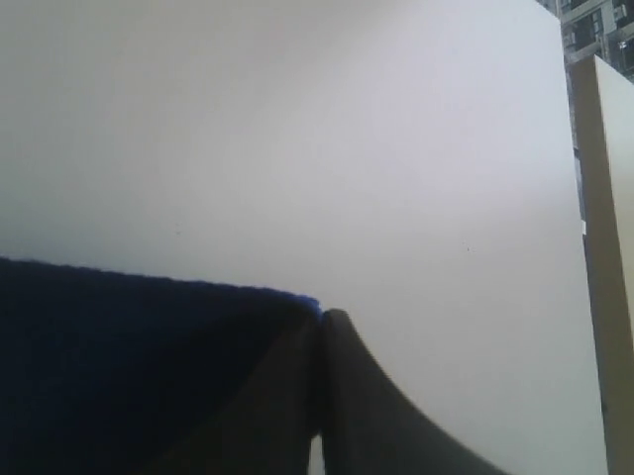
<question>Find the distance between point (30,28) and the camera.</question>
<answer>Maybe 6.6 inches.</answer>
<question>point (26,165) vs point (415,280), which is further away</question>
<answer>Point (415,280) is the more distant one.</answer>
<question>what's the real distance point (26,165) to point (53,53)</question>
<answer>Around 1.7 inches.</answer>
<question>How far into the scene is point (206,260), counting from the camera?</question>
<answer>Depth: 7.0 inches.</answer>
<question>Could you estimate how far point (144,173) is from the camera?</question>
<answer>It's 6.8 inches away.</answer>
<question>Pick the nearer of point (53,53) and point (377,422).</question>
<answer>Closer: point (377,422)</answer>
